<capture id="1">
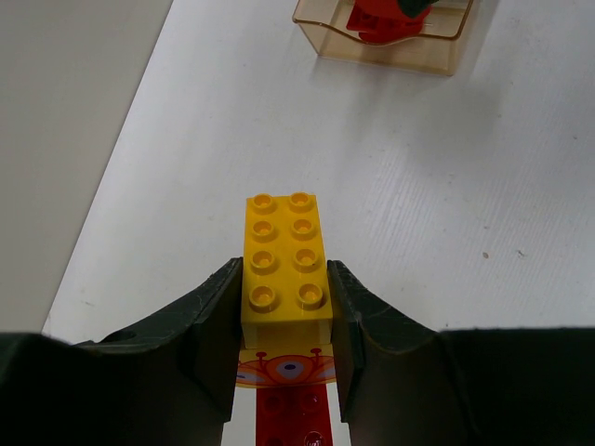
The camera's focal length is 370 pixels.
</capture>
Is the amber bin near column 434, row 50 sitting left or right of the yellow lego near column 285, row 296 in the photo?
Right.

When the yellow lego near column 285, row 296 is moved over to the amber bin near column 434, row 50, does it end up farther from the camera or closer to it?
Farther.

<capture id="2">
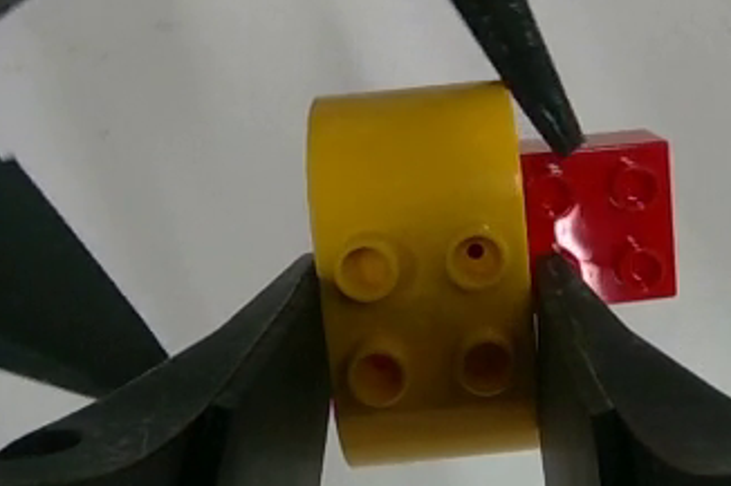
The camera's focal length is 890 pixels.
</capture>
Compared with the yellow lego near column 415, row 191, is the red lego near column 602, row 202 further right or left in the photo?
Right.

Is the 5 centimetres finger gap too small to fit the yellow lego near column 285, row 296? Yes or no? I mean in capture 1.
No.

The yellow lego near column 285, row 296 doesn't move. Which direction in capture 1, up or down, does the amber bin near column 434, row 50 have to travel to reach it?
Down.

